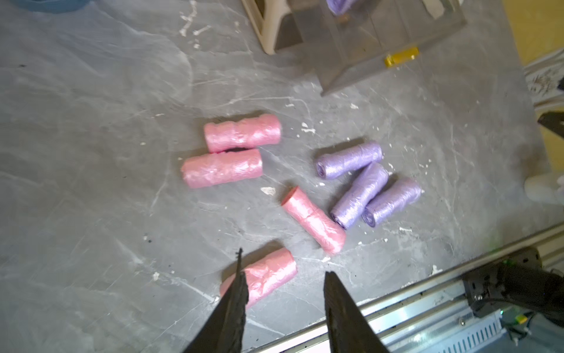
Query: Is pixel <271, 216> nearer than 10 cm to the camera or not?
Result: Nope
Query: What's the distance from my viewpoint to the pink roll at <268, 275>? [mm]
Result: It's 249 mm away.
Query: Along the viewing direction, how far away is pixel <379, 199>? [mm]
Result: 305 mm, roughly.
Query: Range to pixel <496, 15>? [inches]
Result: 18.8 in.
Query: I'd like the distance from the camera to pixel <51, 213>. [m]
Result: Around 0.233 m.
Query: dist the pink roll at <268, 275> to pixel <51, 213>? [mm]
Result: The distance is about 267 mm.
